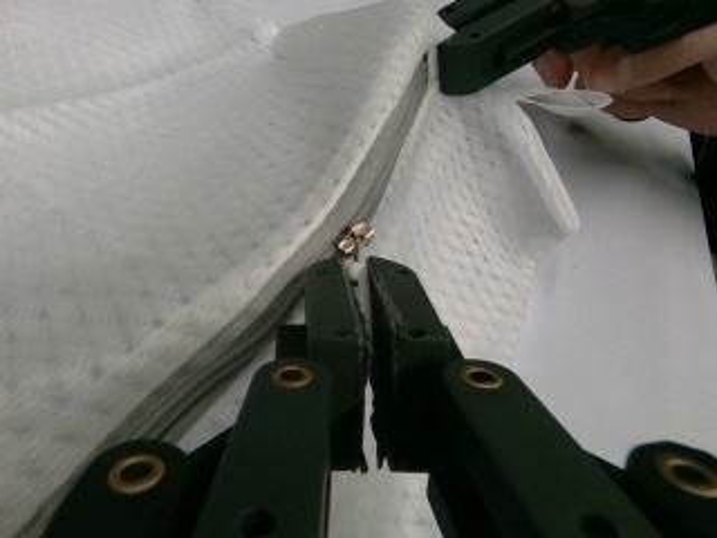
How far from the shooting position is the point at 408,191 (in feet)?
0.575

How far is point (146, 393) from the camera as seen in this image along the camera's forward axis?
3.54 inches

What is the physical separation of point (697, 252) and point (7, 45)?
0.323m

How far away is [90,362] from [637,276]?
22.7 cm

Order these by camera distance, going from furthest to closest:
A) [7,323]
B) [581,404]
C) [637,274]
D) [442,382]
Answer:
1. [637,274]
2. [581,404]
3. [7,323]
4. [442,382]

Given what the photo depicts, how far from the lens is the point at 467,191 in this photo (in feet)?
0.630

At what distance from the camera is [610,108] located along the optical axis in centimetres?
24.5

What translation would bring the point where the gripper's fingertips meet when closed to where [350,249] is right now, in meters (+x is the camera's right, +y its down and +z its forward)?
(-0.001, -0.013, 0.017)

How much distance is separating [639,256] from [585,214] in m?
0.031

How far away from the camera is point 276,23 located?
23.4 centimetres

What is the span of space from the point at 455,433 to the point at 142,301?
7.0cm

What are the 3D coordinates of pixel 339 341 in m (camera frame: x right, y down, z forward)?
(-0.003, 0.011, 0.076)

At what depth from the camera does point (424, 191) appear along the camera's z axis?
0.180 metres

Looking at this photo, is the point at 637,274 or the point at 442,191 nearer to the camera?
the point at 442,191

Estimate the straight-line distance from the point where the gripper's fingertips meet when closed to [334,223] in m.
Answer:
0.024

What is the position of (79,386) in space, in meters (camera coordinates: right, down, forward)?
(-0.052, 0.022, 0.087)

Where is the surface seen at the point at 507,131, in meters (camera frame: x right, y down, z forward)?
(0.058, -0.054, 0.196)

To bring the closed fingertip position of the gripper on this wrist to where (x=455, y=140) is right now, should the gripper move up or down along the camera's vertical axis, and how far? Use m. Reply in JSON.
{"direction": "up", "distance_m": 0.057}

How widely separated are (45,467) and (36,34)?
162mm

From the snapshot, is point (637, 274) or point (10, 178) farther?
point (637, 274)

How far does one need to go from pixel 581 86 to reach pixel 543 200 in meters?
0.058

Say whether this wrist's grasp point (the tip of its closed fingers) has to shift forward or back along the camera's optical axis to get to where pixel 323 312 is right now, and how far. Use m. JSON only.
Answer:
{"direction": "back", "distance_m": 0.030}

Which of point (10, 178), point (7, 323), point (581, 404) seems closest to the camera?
point (7, 323)

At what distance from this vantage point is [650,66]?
19.6cm

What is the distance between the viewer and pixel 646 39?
181 mm

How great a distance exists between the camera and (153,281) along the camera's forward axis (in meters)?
0.106

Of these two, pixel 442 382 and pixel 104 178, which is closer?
pixel 442 382
